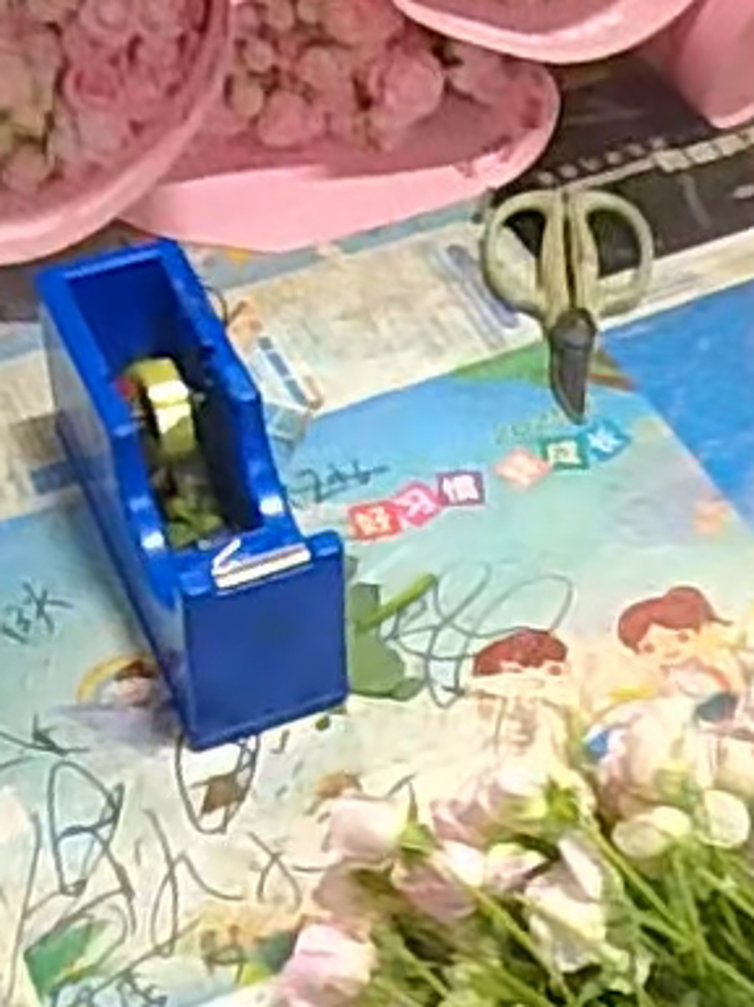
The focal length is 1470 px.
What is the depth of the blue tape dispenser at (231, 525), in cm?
65.0
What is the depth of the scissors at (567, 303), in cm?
79.2
